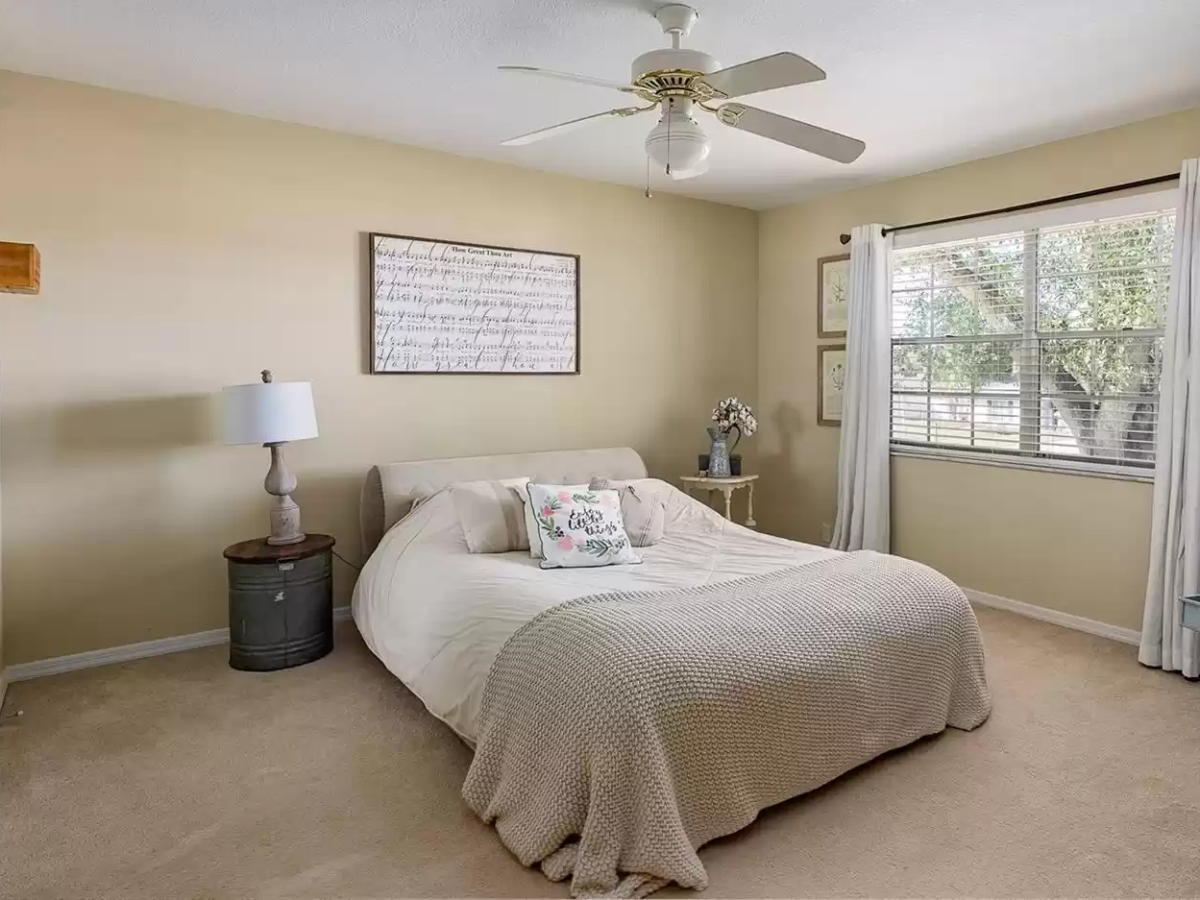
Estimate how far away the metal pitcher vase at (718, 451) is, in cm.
498.0
